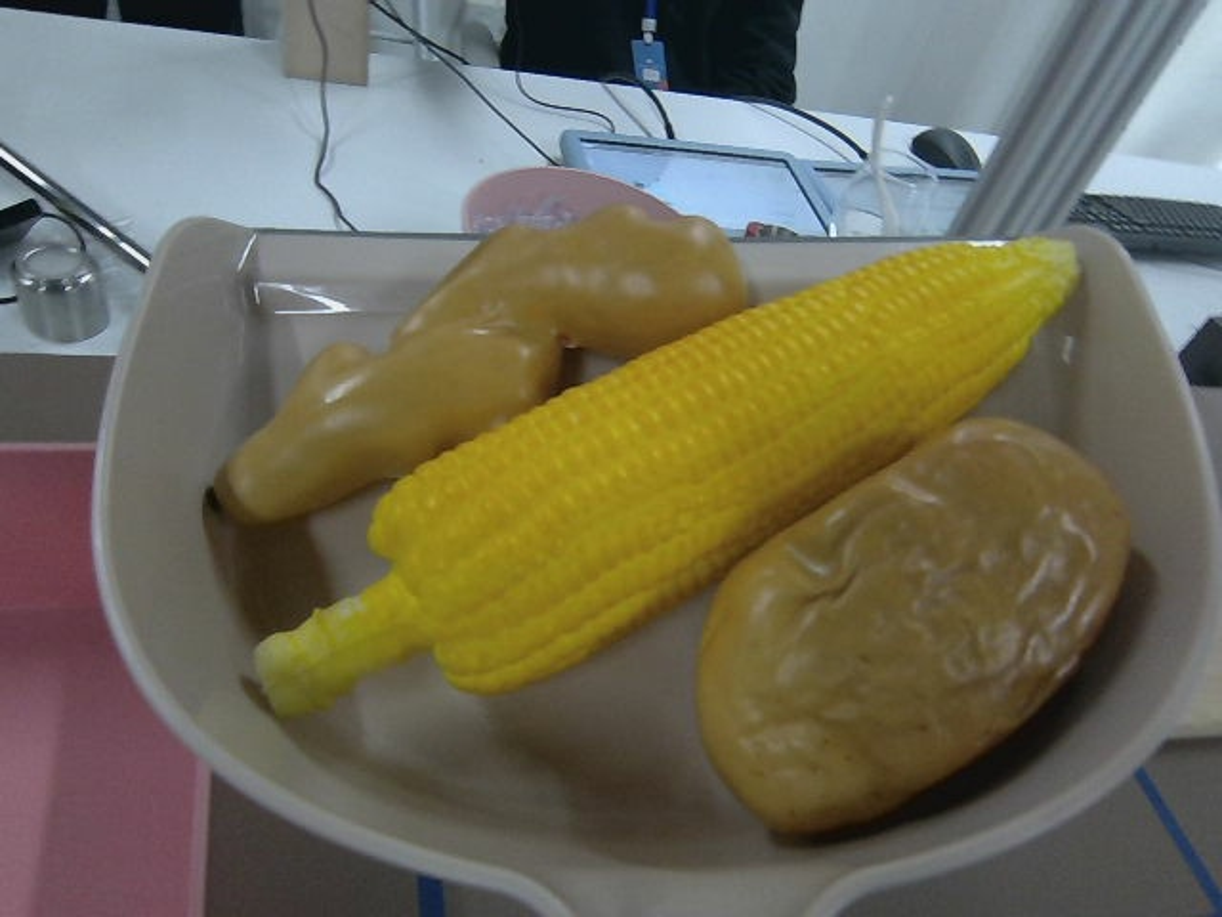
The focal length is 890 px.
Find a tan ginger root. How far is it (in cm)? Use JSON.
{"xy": [480, 363], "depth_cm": 19.8}
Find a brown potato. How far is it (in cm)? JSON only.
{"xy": [917, 612], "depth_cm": 15.3}
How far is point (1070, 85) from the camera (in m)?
0.611
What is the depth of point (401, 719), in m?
0.193
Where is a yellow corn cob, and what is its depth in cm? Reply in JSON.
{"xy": [707, 495], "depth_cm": 16.9}
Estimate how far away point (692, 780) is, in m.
0.193
